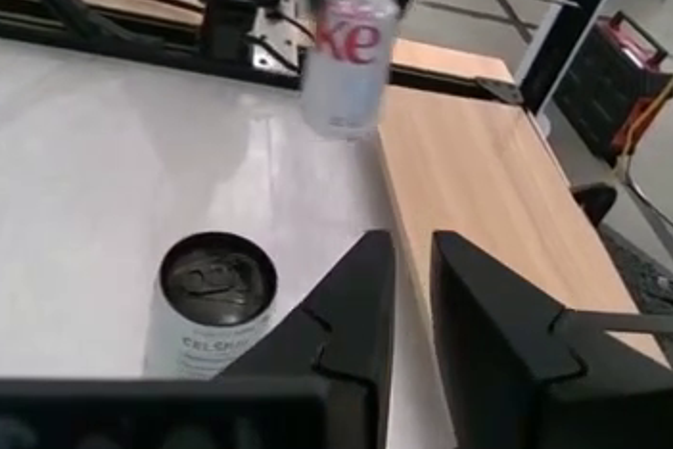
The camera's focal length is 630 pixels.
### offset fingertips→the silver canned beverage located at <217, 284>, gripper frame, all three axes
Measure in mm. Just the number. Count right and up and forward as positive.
[-75, -102, 149]

